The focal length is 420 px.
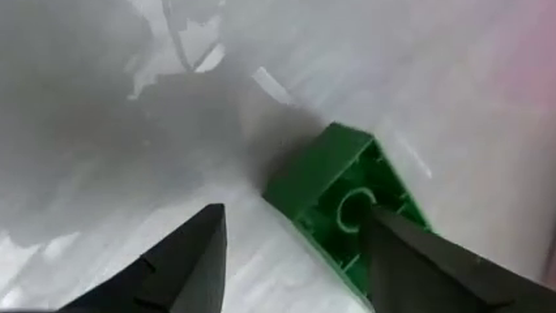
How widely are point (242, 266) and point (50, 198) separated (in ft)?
0.202

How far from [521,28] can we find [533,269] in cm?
12.0

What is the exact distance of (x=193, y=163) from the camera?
11.9 centimetres

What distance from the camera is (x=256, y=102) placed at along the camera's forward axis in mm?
123

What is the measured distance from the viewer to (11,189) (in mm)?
98

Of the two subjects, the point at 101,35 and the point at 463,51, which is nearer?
the point at 101,35

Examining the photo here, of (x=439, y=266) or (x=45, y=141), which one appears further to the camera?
(x=45, y=141)

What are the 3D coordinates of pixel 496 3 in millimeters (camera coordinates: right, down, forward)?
(79, -55, 159)

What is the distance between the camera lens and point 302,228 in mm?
115

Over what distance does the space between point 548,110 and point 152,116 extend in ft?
0.557

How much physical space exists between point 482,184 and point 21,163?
6.65 inches

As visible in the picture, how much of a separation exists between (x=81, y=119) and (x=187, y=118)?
0.089 feet

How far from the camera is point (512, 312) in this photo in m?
0.060

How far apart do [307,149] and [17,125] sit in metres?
0.078

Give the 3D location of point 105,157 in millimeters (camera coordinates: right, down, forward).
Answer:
(-45, 0, 107)

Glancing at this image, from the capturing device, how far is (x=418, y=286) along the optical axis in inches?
3.08

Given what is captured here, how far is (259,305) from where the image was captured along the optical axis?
14.3cm

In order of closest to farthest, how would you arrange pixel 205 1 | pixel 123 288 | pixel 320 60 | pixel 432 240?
pixel 123 288 → pixel 432 240 → pixel 205 1 → pixel 320 60

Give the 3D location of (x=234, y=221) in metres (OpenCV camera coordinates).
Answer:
(-0.014, 0.020, 0.130)

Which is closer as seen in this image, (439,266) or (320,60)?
(439,266)

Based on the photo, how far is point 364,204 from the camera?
0.120 metres

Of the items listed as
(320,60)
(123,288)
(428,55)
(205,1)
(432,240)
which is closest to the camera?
(123,288)

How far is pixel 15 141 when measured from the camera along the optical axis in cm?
9.5
